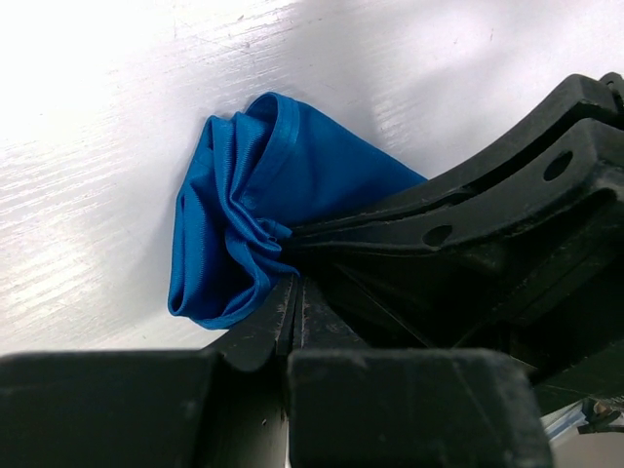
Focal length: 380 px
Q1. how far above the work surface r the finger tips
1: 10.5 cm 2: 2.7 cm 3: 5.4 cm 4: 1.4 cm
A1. 2

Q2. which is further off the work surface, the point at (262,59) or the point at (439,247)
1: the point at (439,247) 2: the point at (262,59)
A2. 1

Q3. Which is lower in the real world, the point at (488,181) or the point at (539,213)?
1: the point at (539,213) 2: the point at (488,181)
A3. 2

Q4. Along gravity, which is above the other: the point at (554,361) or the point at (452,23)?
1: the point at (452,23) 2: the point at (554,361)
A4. 2

